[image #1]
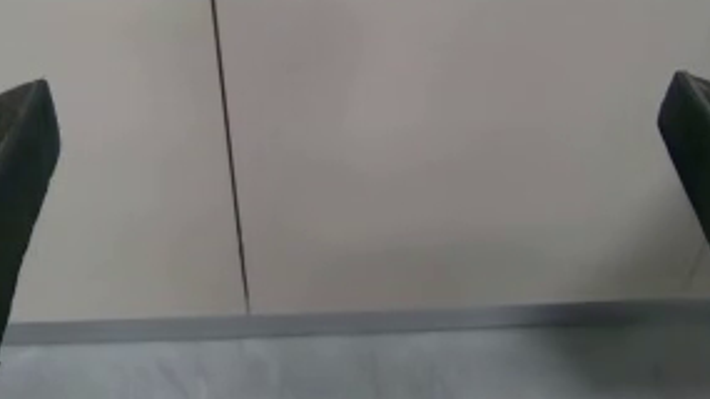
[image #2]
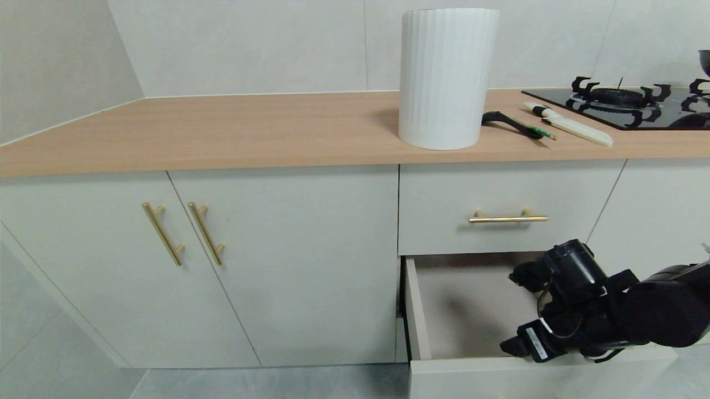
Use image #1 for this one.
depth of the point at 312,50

The camera is 21.7 inches from the point at 312,50.

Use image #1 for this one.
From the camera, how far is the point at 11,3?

I'd say 19.6 inches.

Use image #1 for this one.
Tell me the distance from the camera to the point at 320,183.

About 25.5 inches from the camera.

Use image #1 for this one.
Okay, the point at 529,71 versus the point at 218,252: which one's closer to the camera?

It's the point at 529,71.

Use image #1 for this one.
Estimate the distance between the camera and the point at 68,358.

It's about 33.5 inches away.

